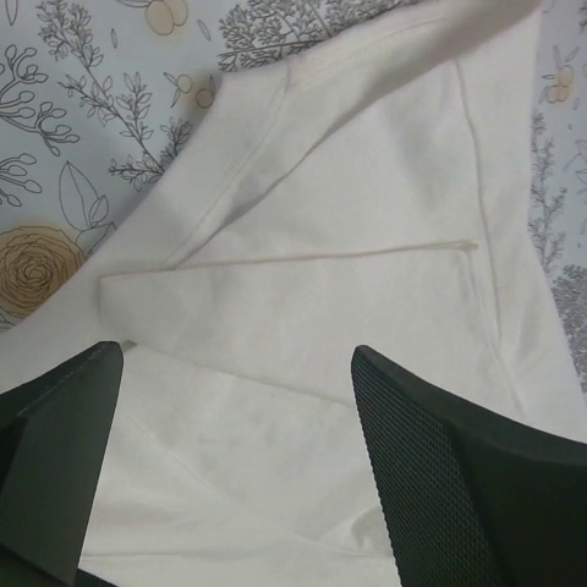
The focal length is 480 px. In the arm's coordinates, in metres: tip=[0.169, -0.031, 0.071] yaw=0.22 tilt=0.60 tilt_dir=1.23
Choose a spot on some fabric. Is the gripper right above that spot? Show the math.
Fabric: pixel (339, 210)
Spot straight below the gripper: (182, 289)
Offset right in the image ≈ 0.073 m
Offset up in the image ≈ 0.029 m
Image right, in the arm's axes = (cos(yaw), sin(yaw)) = (cos(0.22), sin(0.22)) = (0.976, 0.218)
Image up, in the arm's axes = (-sin(yaw), cos(yaw)) = (-0.218, 0.976)
Move = offset right * image right + offset up * image up = 0.073 * (0.976, 0.218) + 0.029 * (-0.218, 0.976) = (0.065, 0.044) m
Target = tip + move = (0.169, -0.031) + (0.065, 0.044) = (0.234, 0.013) m
Length of the move = sqrt(0.065^2 + 0.044^2) = 0.078 m
Lined up (within 0.02 m)? 0.078 >= 0.02, so no
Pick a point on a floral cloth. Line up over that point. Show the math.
Floral cloth: pixel (18, 122)
Spot straight below the gripper: (182, 289)
Offset right in the image ≈ -0.055 m
Offset up in the image ≈ 0.067 m
Image right, in the arm's axes = (cos(yaw), sin(yaw)) = (cos(0.22), sin(0.22)) = (0.976, 0.218)
Image up, in the arm's axes = (-sin(yaw), cos(yaw)) = (-0.218, 0.976)
Move = offset right * image right + offset up * image up = -0.055 * (0.976, 0.218) + 0.067 * (-0.218, 0.976) = (-0.068, 0.053) m
Target = tip + move = (0.169, -0.031) + (-0.068, 0.053) = (0.101, 0.022) m
Length of the move = sqrt((-0.068)^2 + 0.053^2) = 0.086 m
Lined up before the move (within 0.02 m)? 0.086 >= 0.02, so no
